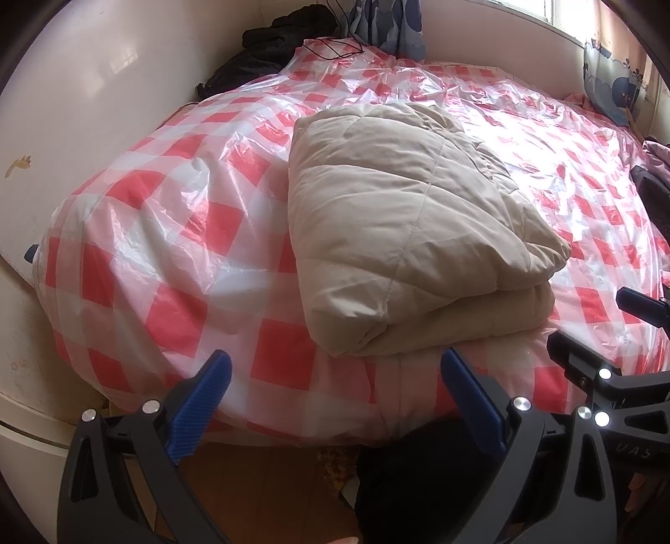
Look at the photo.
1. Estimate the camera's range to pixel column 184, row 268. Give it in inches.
8 in
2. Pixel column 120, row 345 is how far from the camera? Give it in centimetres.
18 cm
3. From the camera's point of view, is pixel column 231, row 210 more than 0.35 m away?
No
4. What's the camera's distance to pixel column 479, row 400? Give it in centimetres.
7 cm
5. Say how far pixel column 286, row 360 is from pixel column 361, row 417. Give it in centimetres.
8 cm
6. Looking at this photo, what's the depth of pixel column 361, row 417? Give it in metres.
0.20 m
